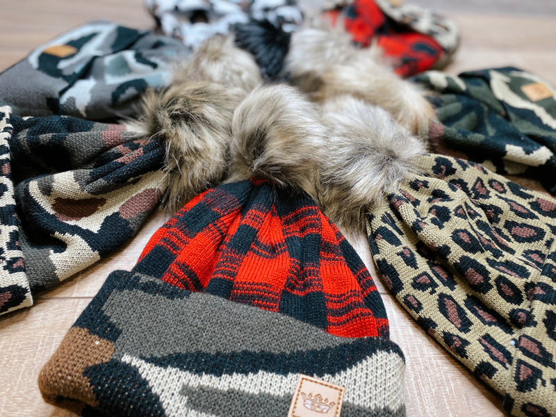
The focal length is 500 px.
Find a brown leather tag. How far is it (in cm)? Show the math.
Pixel: (60, 51)
Edges: (42, 51), (76, 50)
Span in the image = sqrt((76 - 42)**2 + (51 - 50)**2) = 34 px
Physical span ~ 4.1 cm
Depth = focal length * physical span / span in the image = 500 * 4.1 / 34 = 60.3 cm
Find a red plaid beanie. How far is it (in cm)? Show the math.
Pixel: (267, 257)
Edges: (167, 224), (381, 301)
Span in the image = sqrt((381 - 167)**2 + (301 - 224)**2) = 227 px
Physical span ~ 21.0 cm
Depth = focal length * physical span / span in the image = 500 * 21.0 / 227 = 46.3 cm
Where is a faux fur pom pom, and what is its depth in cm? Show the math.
Pixel: (277, 137)
Edges: (255, 89), (315, 199)
Span in the image = sqrt((315 - 255)**2 + (199 - 89)**2) = 125 px
Physical span ~ 12.2 cm
Depth = focal length * physical span / span in the image = 500 * 12.2 / 125 = 48.8 cm
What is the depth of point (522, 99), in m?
0.61
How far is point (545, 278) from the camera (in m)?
0.45
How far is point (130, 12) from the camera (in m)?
0.78
